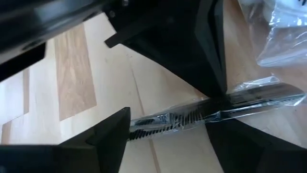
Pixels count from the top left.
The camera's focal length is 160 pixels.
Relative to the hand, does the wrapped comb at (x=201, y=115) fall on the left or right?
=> The side of the gripper that the wrapped comb at (x=201, y=115) is on is the right.
